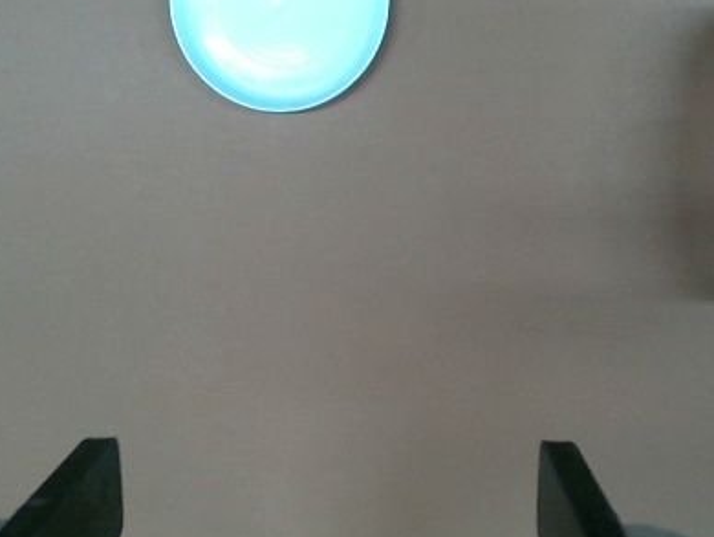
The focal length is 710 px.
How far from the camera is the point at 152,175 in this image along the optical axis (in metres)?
0.64

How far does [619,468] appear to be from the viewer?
2.194ft

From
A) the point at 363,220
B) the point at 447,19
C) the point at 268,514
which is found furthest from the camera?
the point at 268,514

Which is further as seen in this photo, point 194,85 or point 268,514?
point 268,514

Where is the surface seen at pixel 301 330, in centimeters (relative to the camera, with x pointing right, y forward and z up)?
(-5.1, 65.8, -5.6)

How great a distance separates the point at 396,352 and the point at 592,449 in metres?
0.20

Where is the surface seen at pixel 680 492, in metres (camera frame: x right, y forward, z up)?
(0.302, 0.670, -0.208)

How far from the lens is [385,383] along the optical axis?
664 millimetres

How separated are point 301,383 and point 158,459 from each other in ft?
0.52

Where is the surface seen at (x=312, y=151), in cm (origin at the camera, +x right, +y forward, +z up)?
(-4.0, 62.3, 10.4)

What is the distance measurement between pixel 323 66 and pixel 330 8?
50 millimetres

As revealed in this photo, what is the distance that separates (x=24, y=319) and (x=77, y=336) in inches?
2.04

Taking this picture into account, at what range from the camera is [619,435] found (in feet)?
2.17

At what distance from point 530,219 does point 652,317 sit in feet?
0.47

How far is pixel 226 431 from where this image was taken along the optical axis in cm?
68.2

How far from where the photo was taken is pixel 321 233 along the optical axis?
63.8cm

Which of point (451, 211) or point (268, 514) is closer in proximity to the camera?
point (451, 211)

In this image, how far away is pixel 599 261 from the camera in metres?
0.63

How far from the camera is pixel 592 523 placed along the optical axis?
4.74 inches

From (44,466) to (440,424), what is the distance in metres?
0.38

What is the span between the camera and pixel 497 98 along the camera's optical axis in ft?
1.98

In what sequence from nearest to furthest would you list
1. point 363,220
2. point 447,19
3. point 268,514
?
point 447,19 < point 363,220 < point 268,514

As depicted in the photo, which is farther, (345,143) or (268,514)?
(268,514)
